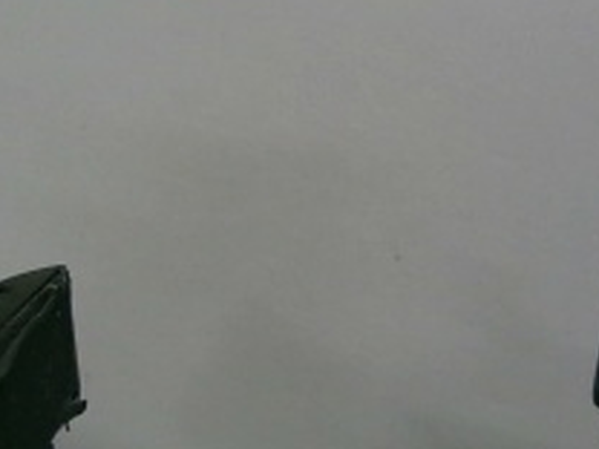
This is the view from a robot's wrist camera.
How far into the scene is point (505, 306), counting from the camera? Report lengths in centimetres. 15.0 cm
Estimate, in the real 3D scene, the distance from point (298, 61) to point (465, 84). Report lengths in centimetres. 5.0 cm
Okay, how far behind point (246, 436) does point (465, 84) sit? Report lengths in centimetres. 6.1 cm
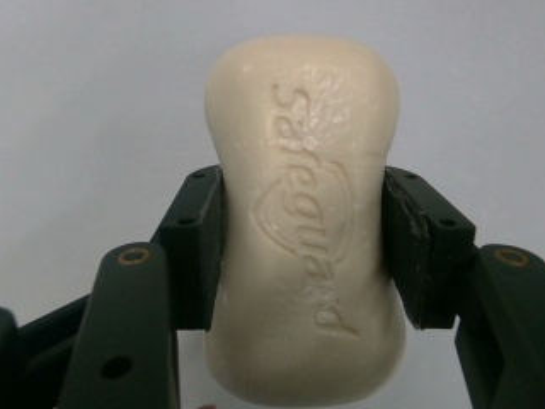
How far into the scene is point (285, 258), counting from the camera? Report lengths in centimetres. 9.1 cm
Estimate, in the real 3D scene, the distance from point (407, 99) to point (41, 232). Report lengths in centimetres. 16.5 cm
Okay, how far behind point (338, 334) does point (41, 232) sit? Report lengths in centimetres. 5.1 cm
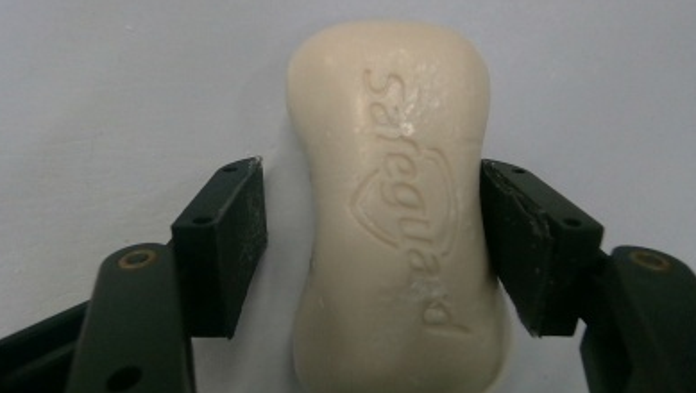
How far into the scene is point (426, 79), counting from the camera? Report lengths in centimetres. 8.0 cm
Estimate, in the real 3D scene, the distance from point (108, 0) to point (281, 74). Report lengths in centimetres. 5.4 cm
Okay, how far behind point (462, 338) does point (97, 165) sit? Report lengths in centimetres. 2.9 cm
